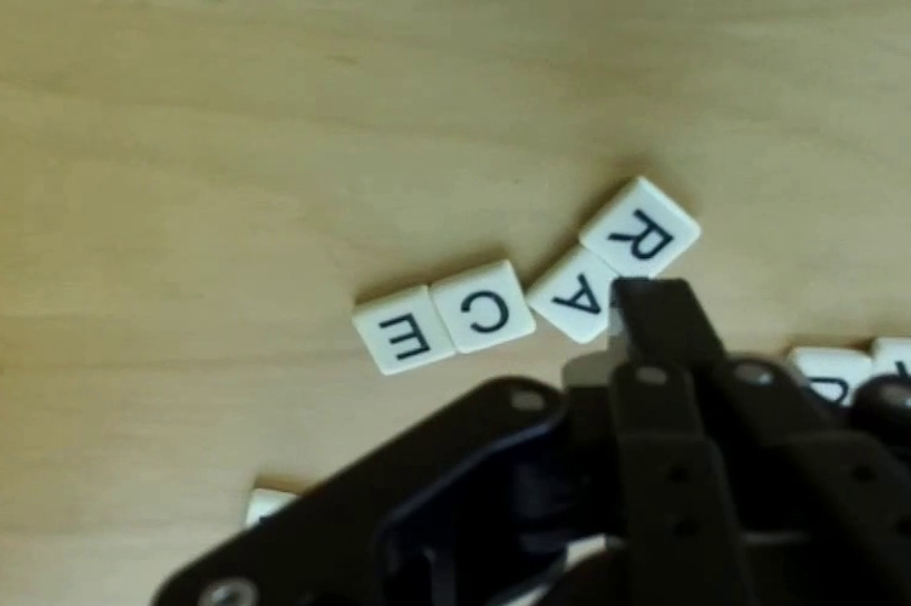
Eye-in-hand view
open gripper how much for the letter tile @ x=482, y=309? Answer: 0.019 m.
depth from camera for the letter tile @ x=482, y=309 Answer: 0.194 m.
